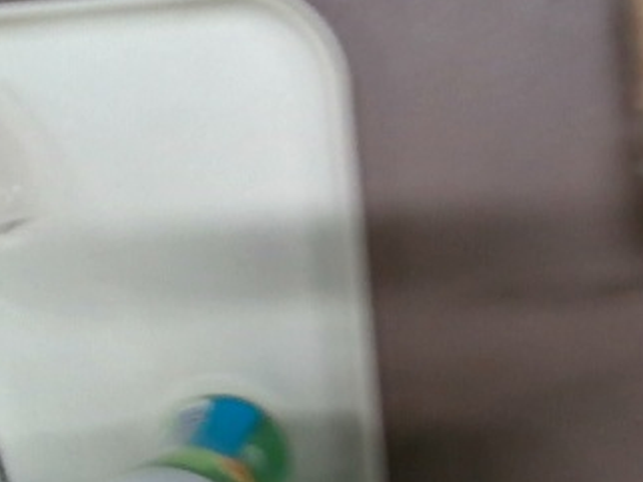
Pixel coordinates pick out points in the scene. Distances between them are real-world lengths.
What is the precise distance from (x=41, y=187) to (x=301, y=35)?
0.108 m

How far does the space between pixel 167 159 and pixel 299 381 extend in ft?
0.303

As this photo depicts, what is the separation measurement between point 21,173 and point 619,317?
8.64 inches

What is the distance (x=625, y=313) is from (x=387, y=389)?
91 mm

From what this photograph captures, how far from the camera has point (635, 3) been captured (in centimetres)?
23.1

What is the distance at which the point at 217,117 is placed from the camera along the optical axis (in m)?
0.273

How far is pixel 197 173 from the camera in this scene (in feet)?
0.910

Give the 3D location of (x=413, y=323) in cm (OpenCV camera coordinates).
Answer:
(3.4, 3.0, 27.8)

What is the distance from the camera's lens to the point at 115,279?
0.288m

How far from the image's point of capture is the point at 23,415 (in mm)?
302

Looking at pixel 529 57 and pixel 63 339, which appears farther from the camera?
pixel 63 339

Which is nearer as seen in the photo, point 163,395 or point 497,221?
point 497,221

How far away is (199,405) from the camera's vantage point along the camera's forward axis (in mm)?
288

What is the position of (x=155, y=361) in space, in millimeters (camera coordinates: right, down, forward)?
(-61, 45, 292)

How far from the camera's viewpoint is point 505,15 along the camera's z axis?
25.6 cm

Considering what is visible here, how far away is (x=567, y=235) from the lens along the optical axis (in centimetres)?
26.5

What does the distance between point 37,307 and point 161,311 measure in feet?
0.154

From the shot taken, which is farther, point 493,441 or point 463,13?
point 493,441

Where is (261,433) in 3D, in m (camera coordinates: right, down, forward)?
(-0.021, 0.069, 0.276)

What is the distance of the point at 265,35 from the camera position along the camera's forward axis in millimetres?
266

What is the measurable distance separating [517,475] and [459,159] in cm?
12.1
